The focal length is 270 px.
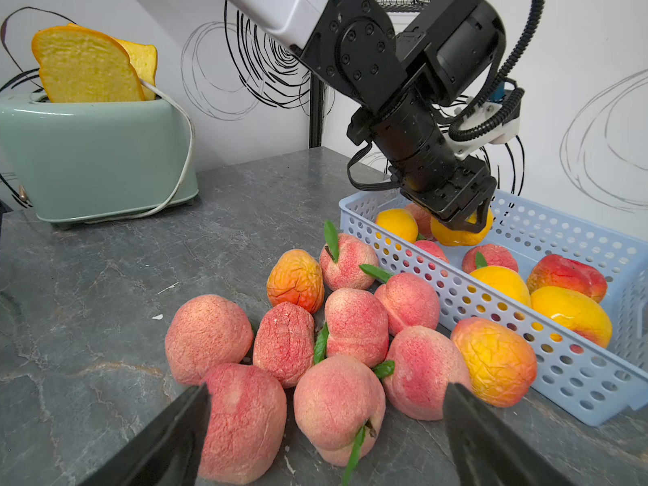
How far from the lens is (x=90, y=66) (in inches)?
14.36

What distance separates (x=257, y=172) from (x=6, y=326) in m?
0.470

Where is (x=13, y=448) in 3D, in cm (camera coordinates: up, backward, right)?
(-14.6, -21.0, -23.6)

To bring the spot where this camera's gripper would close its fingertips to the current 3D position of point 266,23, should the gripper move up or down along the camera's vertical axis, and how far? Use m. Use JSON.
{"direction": "up", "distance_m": 0.195}

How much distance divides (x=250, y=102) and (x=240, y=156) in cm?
13.3

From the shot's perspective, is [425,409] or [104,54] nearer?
[425,409]

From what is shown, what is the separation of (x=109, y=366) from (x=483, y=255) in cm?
42.9

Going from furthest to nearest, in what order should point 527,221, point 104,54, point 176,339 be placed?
1. point 527,221
2. point 104,54
3. point 176,339

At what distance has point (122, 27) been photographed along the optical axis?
50.9 cm

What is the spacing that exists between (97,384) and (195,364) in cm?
10.7

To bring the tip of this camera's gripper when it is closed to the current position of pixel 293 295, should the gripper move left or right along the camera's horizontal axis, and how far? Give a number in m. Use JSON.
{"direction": "left", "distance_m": 0.034}

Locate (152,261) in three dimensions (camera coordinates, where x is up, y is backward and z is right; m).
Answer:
(-0.024, -0.385, -0.241)

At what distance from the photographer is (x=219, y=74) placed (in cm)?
64.6

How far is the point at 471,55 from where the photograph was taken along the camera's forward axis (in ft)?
0.744

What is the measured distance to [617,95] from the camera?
40.7 cm

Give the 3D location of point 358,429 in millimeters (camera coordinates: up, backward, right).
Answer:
(-117, -183, 23)

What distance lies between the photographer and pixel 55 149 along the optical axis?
370 mm

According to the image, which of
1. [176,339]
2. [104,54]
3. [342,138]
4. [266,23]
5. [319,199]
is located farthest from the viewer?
[342,138]

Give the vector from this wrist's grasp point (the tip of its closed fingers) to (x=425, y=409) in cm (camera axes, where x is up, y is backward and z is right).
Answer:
(-6.9, -11.3, 7.7)

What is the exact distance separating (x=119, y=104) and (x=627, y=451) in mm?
671

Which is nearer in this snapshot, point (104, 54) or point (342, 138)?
point (104, 54)

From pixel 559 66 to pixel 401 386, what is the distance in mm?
551

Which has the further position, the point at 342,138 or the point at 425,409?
the point at 342,138

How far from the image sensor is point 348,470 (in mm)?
160

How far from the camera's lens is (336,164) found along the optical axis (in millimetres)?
736

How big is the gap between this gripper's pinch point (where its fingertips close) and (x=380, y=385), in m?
0.135

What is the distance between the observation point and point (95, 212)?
42.3 centimetres
